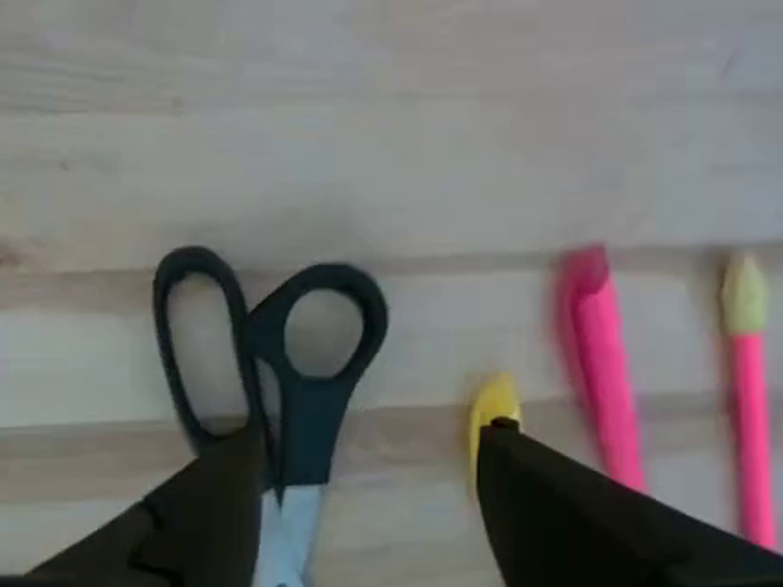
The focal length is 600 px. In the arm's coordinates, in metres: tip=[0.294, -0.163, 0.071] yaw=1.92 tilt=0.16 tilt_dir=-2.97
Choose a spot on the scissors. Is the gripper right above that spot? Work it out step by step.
Scissors: at (313, 396)
Going straight down, the gripper lands at: (333, 350)
Offset right in the picture ≈ -0.008 m
Offset up in the picture ≈ -0.012 m
Picture right, in the arm's axes = (cos(yaw), sin(yaw)) = (cos(1.92), sin(1.92)) = (-0.342, 0.940)
Picture up, in the arm's axes = (-sin(yaw), cos(yaw)) = (-0.940, -0.342)
Move = offset right × picture right + offset up × picture up = -0.008 × (-0.342, 0.940) + (-0.012) × (-0.940, -0.342) = (0.014, -0.003) m
Target = tip + move = (0.294, -0.163) + (0.014, -0.003) = (0.308, -0.166) m
Length of the move = √(0.014² + (-0.003)²) = 0.014 m
Lined up (within 0.02 m)? 0.014 < 0.02, so yes
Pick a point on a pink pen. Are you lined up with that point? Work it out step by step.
Pink pen: at (587, 319)
Going straight down, the gripper lands at: (333, 350)
Offset right in the picture ≈ 0.077 m
Offset up in the picture ≈ 0.010 m
Picture right, in the arm's axes = (cos(yaw), sin(yaw)) = (cos(1.92), sin(1.92)) = (-0.342, 0.940)
Picture up, in the arm's axes = (-sin(yaw), cos(yaw)) = (-0.940, -0.342)
Move = offset right × picture right + offset up × picture up = 0.077 × (-0.342, 0.940) + 0.010 × (-0.940, -0.342) = (-0.036, 0.069) m
Target = tip + move = (0.294, -0.163) + (-0.036, 0.069) = (0.258, -0.094) m
Length of the move = √((-0.036)² + 0.069²) = 0.078 m
Lined up (within 0.02 m)? 0.078 ≥ 0.02, so no
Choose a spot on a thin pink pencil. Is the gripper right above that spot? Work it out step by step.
Thin pink pencil: at (747, 295)
Going straight down, the gripper lands at: (333, 350)
Offset right in the picture ≈ 0.128 m
Offset up in the picture ≈ 0.017 m
Picture right, in the arm's axes = (cos(yaw), sin(yaw)) = (cos(1.92), sin(1.92)) = (-0.342, 0.940)
Picture up, in the arm's axes = (-sin(yaw), cos(yaw)) = (-0.940, -0.342)
Move = offset right × picture right + offset up × picture up = 0.128 × (-0.342, 0.940) + 0.017 × (-0.940, -0.342) = (-0.060, 0.115) m
Target = tip + move = (0.294, -0.163) + (-0.060, 0.115) = (0.234, -0.048) m
Length of the move = √((-0.060)² + 0.115²) = 0.130 m
Lined up (within 0.02 m)? 0.130 ≥ 0.02, so no
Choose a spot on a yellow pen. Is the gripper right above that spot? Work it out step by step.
Yellow pen: at (497, 402)
Going straight down, the gripper lands at: (333, 350)
Offset right in the picture ≈ 0.050 m
Offset up in the picture ≈ -0.016 m
Picture right, in the arm's axes = (cos(yaw), sin(yaw)) = (cos(1.92), sin(1.92)) = (-0.342, 0.940)
Picture up, in the arm's axes = (-sin(yaw), cos(yaw)) = (-0.940, -0.342)
Move = offset right × picture right + offset up × picture up = 0.050 × (-0.342, 0.940) + (-0.016) × (-0.940, -0.342) = (-0.002, 0.052) m
Target = tip + move = (0.294, -0.163) + (-0.002, 0.052) = (0.292, -0.111) m
Length of the move = √((-0.002)² + 0.052²) = 0.052 m
Lined up (within 0.02 m)? 0.052 ≥ 0.02, so no
